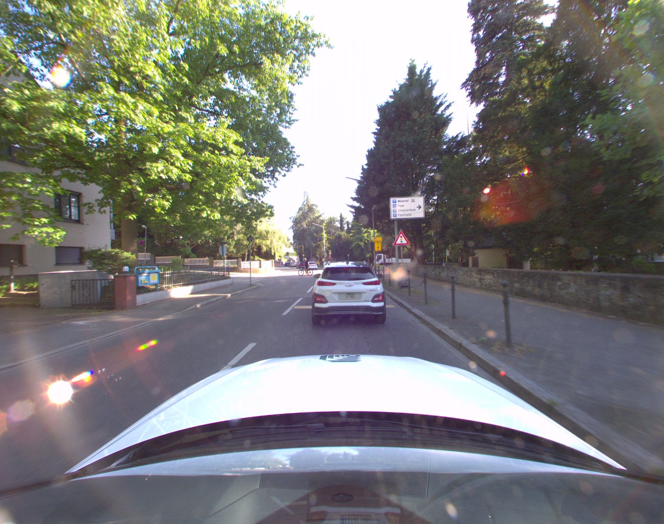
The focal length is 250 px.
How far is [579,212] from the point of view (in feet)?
30.5

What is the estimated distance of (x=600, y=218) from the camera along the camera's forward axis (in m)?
8.73

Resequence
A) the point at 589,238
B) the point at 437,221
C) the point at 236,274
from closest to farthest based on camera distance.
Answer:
the point at 589,238, the point at 437,221, the point at 236,274

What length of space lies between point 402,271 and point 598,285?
1920 cm

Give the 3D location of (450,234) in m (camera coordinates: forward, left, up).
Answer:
(15.74, -7.20, 1.65)

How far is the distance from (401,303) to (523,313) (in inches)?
135

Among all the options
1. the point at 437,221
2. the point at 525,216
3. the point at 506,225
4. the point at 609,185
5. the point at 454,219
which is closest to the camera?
the point at 609,185

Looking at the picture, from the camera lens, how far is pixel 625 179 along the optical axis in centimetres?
859

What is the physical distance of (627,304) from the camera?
5.12 m

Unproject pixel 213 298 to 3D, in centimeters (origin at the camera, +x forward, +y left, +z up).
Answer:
(1090, 540, -163)

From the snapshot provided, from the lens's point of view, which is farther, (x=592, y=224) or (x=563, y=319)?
(x=592, y=224)

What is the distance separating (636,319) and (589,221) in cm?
595

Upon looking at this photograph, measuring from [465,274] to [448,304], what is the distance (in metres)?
5.09

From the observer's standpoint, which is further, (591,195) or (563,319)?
(591,195)

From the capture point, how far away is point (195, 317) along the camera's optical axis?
756 centimetres

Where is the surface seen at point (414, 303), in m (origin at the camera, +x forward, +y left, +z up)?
(8.17, -2.56, -1.39)

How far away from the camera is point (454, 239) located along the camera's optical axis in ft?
51.1

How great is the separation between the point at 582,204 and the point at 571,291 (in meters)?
5.11

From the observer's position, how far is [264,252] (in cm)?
3874

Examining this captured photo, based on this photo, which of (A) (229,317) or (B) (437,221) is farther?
(B) (437,221)

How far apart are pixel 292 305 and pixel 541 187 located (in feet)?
35.6

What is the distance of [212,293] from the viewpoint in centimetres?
1236

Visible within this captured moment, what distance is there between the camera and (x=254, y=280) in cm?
2159
